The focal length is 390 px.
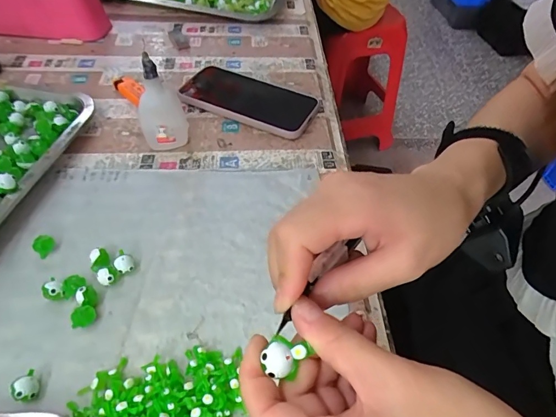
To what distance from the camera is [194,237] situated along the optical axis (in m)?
0.351

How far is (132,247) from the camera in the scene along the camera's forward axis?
13.62 inches

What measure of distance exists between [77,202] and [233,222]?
15.1 centimetres

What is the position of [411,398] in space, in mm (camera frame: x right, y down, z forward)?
(50, 71, 142)

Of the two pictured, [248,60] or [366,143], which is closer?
[248,60]

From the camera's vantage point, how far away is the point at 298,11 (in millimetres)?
645

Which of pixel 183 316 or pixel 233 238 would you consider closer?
pixel 183 316

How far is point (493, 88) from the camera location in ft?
6.928

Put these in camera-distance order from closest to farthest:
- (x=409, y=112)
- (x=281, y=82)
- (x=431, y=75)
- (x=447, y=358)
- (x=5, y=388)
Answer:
(x=5, y=388)
(x=447, y=358)
(x=281, y=82)
(x=409, y=112)
(x=431, y=75)

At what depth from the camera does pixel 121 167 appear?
0.409 m

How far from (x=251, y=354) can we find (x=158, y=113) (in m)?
0.294

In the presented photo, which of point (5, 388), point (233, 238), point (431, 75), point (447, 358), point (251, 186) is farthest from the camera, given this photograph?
point (431, 75)

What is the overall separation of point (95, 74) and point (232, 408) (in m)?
0.456

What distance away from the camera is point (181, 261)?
0.335m

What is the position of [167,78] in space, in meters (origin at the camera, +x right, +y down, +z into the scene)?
(-0.146, -0.172, 0.520)

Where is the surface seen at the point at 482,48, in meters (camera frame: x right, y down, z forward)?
(1.307, -1.024, 2.411)

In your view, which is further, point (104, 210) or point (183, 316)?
point (104, 210)

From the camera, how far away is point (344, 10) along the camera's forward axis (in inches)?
46.26

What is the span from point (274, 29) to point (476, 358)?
20.75 inches

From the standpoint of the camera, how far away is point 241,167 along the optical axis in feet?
1.340

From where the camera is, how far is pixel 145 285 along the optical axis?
321 millimetres

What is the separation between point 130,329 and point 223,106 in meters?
0.276

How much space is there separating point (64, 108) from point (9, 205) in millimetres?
142
